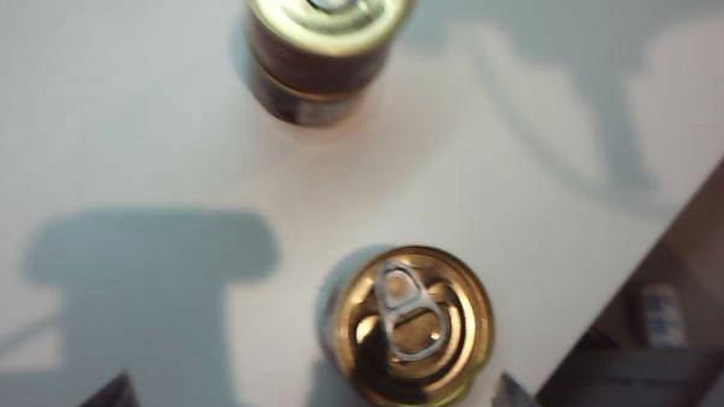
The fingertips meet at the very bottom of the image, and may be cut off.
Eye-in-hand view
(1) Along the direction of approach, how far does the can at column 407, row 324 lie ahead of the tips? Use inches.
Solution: Looks like 2.7 inches.
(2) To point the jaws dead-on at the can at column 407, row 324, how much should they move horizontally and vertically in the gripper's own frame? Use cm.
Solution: It's 2.2 centimeters to the right and 5.0 centimeters down in the gripper's frame.
